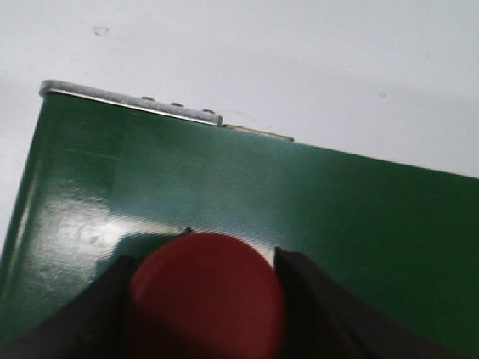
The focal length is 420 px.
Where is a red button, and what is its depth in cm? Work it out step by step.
Location: (204, 318)
Edge pixels: (127, 337), (281, 289)
Span in pixels = √((281 - 127)² + (337 - 289)²) = 161 px
Physical span ≈ 3.9 cm
Depth = focal length · physical span / span in pixels = 420 · 3.9 / 161 = 10.2 cm
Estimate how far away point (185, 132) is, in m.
0.180
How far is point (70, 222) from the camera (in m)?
0.171
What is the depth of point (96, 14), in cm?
26.2
